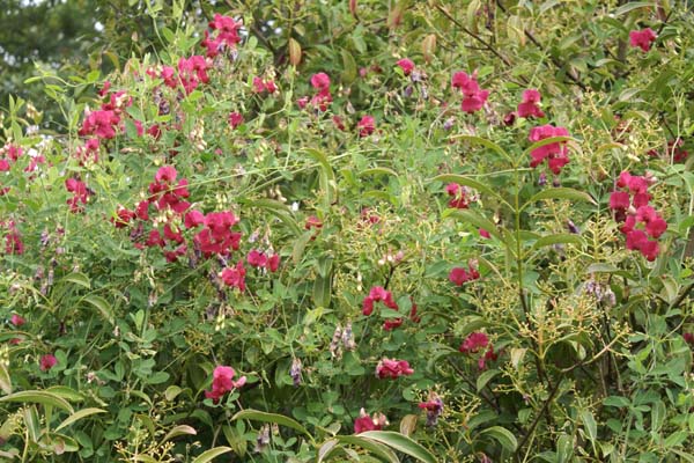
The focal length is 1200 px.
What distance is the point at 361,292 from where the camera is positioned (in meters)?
2.34

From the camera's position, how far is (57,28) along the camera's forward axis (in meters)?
10.1

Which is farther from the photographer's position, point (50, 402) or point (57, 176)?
point (57, 176)

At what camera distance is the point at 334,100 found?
3.73m

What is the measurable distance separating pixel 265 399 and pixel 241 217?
15.2 inches

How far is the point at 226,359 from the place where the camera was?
2430mm

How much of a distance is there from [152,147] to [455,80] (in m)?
0.69

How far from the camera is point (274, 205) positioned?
2395 mm

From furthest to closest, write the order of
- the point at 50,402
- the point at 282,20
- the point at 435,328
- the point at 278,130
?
the point at 282,20
the point at 278,130
the point at 435,328
the point at 50,402

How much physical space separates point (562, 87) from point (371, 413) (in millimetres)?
1203

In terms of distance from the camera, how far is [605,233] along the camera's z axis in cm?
221

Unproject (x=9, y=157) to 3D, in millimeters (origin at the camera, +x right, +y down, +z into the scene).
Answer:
(-740, -161, 2643)

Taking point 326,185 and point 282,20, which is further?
point 282,20

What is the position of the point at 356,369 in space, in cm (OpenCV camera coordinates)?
(2, 26, 228)

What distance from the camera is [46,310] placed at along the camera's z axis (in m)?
2.34

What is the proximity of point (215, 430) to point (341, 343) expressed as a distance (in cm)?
36

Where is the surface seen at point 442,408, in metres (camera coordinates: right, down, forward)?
(0.18, 0.33, 2.22)

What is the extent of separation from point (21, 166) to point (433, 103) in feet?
3.28

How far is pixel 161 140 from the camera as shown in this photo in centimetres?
246

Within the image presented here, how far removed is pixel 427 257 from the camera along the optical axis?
2389mm

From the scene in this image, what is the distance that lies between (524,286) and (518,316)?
13 cm

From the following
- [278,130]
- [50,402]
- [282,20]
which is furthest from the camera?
[282,20]

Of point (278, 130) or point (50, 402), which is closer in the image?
point (50, 402)
